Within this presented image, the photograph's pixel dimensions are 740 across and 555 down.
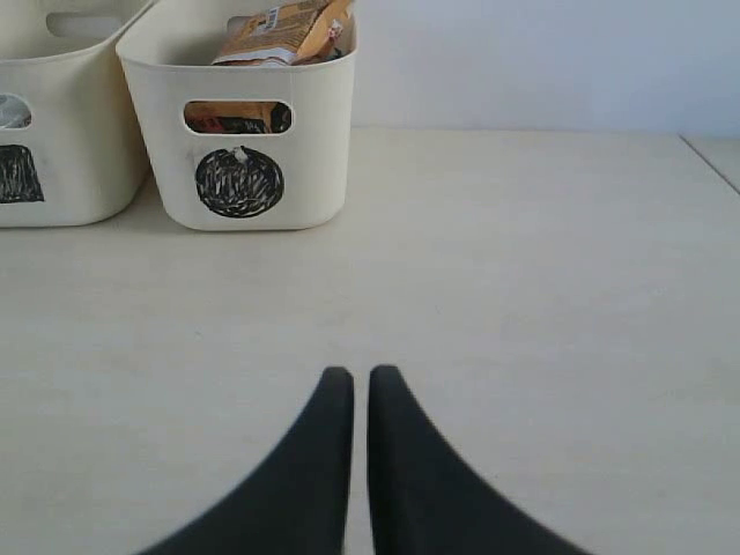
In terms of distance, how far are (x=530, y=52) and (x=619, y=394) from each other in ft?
1.326

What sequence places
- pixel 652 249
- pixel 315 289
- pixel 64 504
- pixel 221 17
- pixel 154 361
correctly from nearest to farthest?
pixel 64 504, pixel 154 361, pixel 315 289, pixel 652 249, pixel 221 17

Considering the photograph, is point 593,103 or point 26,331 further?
point 593,103

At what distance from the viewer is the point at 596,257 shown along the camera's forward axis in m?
0.468

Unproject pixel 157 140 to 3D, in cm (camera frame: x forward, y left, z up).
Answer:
(42.5, 15.6, 8.5)

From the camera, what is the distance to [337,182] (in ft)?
1.572

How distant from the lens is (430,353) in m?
0.373

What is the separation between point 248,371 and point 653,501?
9.26 inches

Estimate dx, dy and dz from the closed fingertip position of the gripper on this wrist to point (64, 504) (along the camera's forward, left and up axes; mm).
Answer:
(162, 149, -91)

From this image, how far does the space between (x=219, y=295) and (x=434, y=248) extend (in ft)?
0.580

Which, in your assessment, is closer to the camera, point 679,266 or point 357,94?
point 679,266

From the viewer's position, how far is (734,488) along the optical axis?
299 millimetres

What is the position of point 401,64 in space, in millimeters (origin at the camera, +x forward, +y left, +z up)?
(627, -37, 209)

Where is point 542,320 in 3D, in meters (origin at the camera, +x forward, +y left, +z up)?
(0.403, -0.123, -0.047)

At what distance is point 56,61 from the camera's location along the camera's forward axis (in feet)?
1.299

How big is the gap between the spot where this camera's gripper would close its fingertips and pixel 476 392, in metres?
0.242

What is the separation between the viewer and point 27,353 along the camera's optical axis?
366 mm

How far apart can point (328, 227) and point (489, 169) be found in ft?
0.654

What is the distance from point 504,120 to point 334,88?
31.4 centimetres

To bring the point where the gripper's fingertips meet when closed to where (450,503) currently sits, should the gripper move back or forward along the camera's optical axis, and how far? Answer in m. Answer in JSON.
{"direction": "back", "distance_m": 0.051}

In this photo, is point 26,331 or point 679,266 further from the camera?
point 679,266

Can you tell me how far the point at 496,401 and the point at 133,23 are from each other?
0.403 meters

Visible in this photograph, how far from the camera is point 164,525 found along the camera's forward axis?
0.904 feet

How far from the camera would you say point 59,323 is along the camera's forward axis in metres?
0.390

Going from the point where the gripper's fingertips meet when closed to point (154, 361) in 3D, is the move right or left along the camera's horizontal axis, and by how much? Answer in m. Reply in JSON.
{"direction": "left", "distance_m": 0.135}

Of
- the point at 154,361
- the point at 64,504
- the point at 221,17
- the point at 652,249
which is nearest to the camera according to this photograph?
the point at 64,504

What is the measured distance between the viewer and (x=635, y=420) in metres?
0.334
